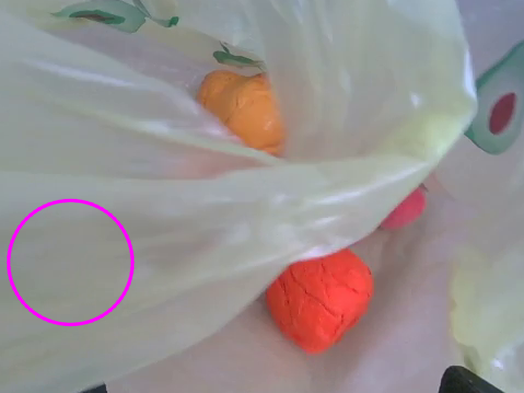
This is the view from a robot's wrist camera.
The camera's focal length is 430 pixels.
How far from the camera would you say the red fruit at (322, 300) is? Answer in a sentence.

The red fruit at (322, 300) is at a depth of 0.222 m.

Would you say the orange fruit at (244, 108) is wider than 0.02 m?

yes

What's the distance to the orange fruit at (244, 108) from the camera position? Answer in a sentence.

The camera sees the orange fruit at (244, 108) at a depth of 0.252 m.

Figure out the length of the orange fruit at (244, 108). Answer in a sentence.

The estimated length of the orange fruit at (244, 108) is 0.063 m.

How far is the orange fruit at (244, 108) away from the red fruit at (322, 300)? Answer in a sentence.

The actual distance between the orange fruit at (244, 108) and the red fruit at (322, 300) is close to 0.121 m.

